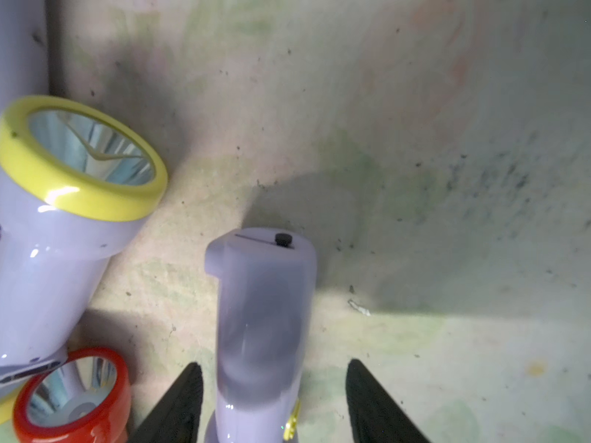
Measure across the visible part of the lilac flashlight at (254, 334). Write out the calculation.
True size ~ 3.1 cm
Endpoints: (216, 334), (306, 335)
Apparent size = sqrt((306 - 216)**2 + (335 - 334)**2) = 90 px
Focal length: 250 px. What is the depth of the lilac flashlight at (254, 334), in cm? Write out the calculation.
Depth = focal length * true size / apparent size = 250 * 3.1 / 90 = 8.6 cm
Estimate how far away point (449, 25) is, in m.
0.080
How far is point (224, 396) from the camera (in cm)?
8.9
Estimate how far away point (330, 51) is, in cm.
8.7
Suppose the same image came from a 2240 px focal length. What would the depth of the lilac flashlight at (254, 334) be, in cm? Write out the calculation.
Depth = focal length * true size / apparent size = 2240 * 3.1 / 90 = 77.2 cm
